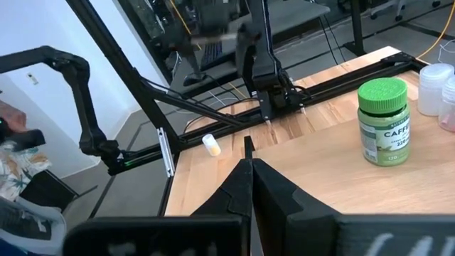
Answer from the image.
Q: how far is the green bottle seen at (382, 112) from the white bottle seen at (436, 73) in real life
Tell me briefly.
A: Estimated: 111 mm.
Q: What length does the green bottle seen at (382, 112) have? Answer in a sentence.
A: It measures roughly 102 mm.
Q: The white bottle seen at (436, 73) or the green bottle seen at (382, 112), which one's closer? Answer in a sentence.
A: I'd say the green bottle.
